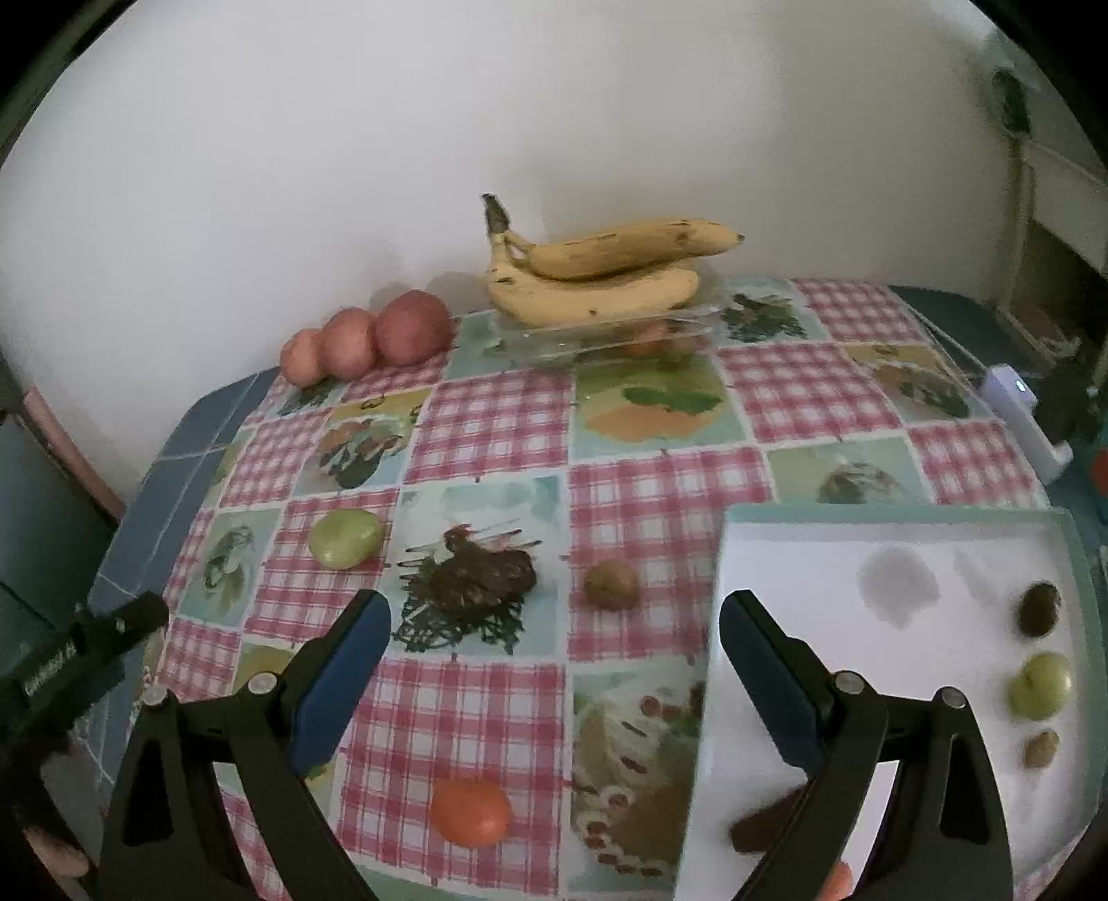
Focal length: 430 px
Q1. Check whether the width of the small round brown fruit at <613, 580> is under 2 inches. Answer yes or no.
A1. yes

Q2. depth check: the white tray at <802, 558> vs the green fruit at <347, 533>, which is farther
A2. the green fruit

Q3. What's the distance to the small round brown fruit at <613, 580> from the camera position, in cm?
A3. approx. 20.3 centimeters

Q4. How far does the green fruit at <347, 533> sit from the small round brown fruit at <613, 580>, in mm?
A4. approx. 167 millimeters

